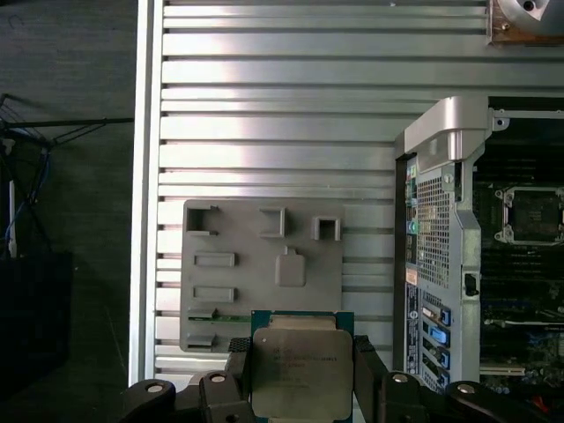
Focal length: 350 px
Range to the cpu at [300, 361]? 148mm
Estimate depth: the spot at [510, 193]. 450mm
Between the spot at [276, 115] and the spot at [459, 270], which is nearer the lens? the spot at [459, 270]
How far do you reckon the cpu at [300, 361] is from the spot at [410, 329]? 360mm
How much farther off is the spot at [50, 259] than the spot at [184, 381]? 752mm
Depth to the spot at [410, 329], please. 457mm
